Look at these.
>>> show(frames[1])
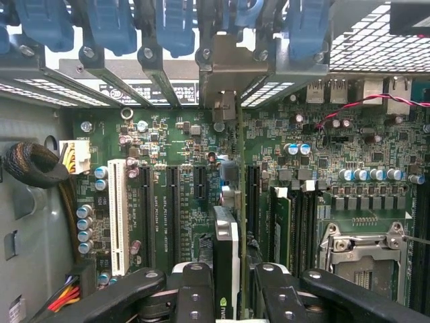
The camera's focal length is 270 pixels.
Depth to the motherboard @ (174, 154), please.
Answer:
0.204m
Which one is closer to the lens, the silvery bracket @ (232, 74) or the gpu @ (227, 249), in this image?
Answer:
the silvery bracket
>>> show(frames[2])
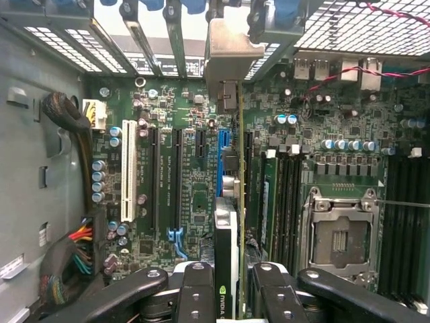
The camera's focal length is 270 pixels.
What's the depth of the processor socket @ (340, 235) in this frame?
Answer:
0.251m
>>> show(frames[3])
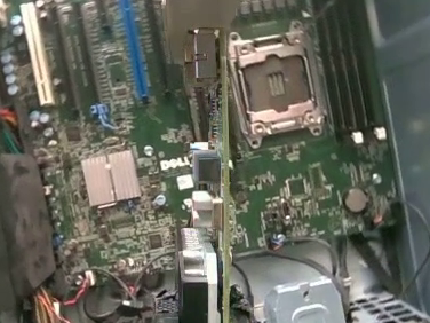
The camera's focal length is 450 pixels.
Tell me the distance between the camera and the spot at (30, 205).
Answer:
0.323m
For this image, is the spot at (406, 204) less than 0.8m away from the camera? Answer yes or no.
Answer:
yes
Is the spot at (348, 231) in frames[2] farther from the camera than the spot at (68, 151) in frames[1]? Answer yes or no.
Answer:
yes
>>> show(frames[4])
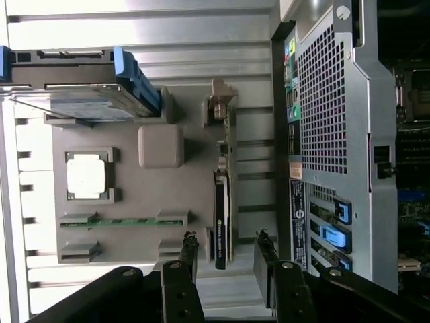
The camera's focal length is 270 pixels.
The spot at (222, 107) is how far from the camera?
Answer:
0.236m
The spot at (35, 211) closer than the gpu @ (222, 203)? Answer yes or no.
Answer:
no
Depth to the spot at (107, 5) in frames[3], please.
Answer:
0.388m
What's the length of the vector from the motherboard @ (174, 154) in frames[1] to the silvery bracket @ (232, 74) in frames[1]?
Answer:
0.115m
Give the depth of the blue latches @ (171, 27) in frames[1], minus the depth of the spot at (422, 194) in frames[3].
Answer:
-0.300m
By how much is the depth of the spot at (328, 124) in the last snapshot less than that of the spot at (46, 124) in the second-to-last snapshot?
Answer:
0.171m
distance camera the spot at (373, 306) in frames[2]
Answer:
0.080m
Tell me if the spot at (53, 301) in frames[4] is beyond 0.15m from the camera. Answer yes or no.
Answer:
yes
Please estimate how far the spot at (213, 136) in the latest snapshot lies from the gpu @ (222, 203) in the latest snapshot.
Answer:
0.102m
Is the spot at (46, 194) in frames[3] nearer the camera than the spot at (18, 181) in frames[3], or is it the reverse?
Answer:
the spot at (18, 181) in frames[3]
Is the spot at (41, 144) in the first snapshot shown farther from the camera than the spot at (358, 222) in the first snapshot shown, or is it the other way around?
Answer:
the spot at (358, 222) in the first snapshot shown
